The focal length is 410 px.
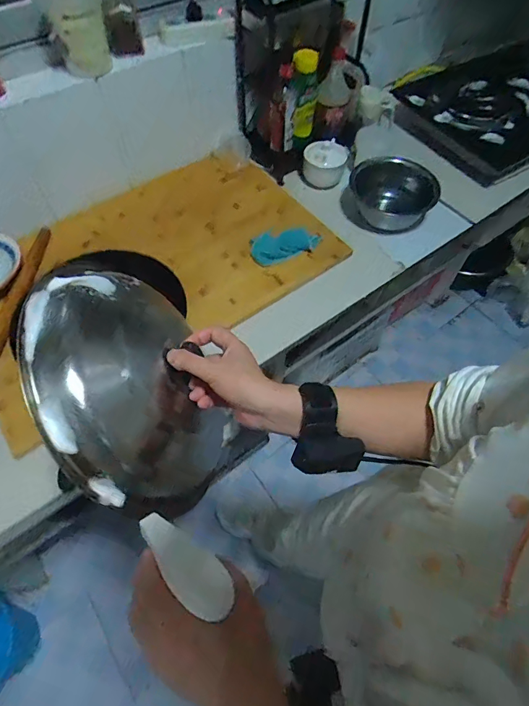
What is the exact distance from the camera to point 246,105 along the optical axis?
1011mm

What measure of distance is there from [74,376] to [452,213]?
39.19 inches

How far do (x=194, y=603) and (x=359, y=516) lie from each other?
0.905 feet

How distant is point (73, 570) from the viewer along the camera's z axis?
1.213m

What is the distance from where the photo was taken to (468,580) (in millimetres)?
225

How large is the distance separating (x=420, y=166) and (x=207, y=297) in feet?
2.147

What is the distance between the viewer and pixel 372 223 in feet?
3.251

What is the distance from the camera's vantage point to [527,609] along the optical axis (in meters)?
0.199

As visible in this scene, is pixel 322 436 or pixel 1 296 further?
pixel 1 296

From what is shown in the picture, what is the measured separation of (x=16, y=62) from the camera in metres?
0.830

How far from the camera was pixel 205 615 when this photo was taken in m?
0.293

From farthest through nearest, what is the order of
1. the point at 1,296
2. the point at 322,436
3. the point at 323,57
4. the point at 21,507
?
the point at 323,57, the point at 1,296, the point at 21,507, the point at 322,436

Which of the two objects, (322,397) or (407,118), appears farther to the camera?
(407,118)

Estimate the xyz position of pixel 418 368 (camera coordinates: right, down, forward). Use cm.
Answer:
(65.4, 6.6, 171.5)

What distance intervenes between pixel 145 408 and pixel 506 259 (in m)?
2.091

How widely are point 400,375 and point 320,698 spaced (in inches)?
57.14

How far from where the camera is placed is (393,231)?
98.6 cm

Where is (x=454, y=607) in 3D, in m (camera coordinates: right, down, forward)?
(0.105, 0.140, 0.228)

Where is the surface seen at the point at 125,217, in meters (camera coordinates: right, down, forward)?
(-0.339, -0.330, 0.985)

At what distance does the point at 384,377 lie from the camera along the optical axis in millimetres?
1625

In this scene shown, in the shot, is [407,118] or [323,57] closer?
[323,57]

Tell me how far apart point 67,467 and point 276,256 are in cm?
67.3

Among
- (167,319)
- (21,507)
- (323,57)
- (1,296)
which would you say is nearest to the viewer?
(167,319)
